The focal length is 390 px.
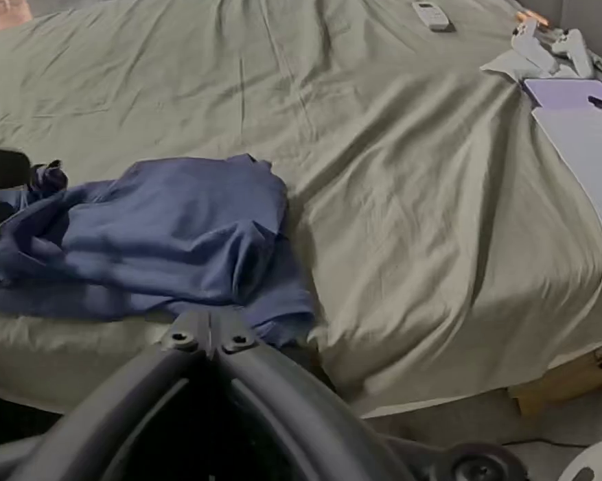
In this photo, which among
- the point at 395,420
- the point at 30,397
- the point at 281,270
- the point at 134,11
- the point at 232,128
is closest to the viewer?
the point at 281,270

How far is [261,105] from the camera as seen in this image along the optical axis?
0.49 metres

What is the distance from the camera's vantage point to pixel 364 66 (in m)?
0.54

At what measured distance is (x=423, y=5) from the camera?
2.285 ft

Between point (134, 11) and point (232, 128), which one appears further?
point (134, 11)

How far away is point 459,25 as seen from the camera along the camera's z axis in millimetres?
639

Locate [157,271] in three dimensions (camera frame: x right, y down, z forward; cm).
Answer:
(-11.0, 2.7, 29.2)

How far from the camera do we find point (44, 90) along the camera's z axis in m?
0.55

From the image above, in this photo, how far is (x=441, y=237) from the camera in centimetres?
34.1

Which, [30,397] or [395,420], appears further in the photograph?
[395,420]

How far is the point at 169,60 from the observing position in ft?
1.95

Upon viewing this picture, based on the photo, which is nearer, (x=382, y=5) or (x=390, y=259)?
(x=390, y=259)

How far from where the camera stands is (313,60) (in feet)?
1.85

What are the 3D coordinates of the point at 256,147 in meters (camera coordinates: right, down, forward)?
(-0.049, -0.105, 0.430)

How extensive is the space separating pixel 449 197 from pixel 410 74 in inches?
9.77

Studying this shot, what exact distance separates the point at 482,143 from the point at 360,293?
9.51 inches

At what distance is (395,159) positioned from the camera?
408 millimetres

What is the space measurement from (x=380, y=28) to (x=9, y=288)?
0.69 meters

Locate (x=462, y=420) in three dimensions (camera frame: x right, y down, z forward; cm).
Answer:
(31.8, 35.3, 68.5)

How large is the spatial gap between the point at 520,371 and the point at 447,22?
0.58 m

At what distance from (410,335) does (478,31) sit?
60.7 centimetres

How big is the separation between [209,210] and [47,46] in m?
0.79

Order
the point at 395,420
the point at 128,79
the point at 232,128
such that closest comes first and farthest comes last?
the point at 232,128 < the point at 128,79 < the point at 395,420
